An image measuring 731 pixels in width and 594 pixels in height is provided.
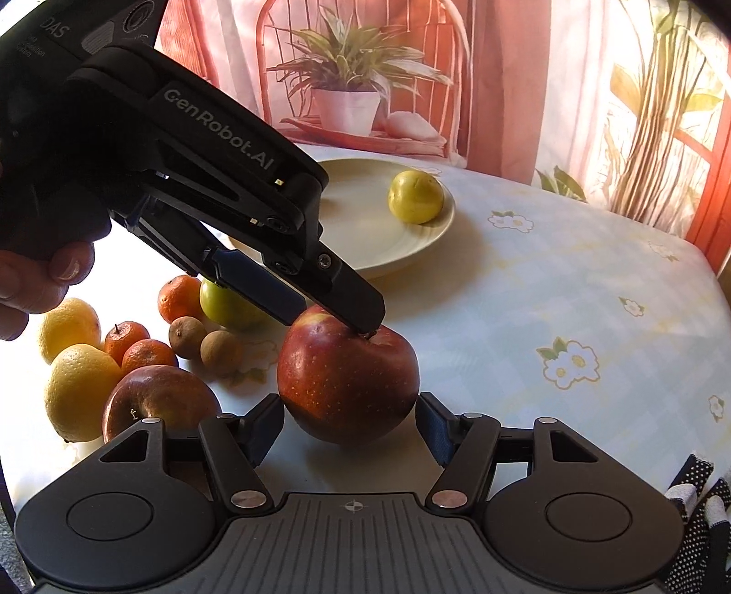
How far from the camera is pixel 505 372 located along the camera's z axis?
0.608ft

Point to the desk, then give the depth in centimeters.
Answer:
[526,320], 21.0 centimeters

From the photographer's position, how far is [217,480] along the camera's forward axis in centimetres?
6.3

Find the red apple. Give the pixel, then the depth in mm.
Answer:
[346, 375], 118 mm

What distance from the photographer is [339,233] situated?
0.286 m

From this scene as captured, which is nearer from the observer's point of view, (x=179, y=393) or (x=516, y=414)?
(x=179, y=393)

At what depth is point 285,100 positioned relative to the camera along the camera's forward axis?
56.8cm

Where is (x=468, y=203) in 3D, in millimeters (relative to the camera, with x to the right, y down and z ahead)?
(120, -118, 320)

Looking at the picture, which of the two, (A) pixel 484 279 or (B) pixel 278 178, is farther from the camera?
(A) pixel 484 279

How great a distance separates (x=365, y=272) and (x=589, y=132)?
42.8 cm

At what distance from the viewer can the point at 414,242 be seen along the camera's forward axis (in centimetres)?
27.0

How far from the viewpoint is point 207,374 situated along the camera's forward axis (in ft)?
0.664

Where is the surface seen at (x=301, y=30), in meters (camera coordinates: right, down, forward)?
(-0.084, -0.498, 0.430)

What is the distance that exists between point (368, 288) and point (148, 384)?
102mm

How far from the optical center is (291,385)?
0.408ft

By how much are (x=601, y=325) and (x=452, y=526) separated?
0.225 m

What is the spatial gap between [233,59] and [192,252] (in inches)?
25.40

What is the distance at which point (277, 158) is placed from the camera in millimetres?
78

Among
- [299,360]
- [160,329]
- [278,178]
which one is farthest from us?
[160,329]
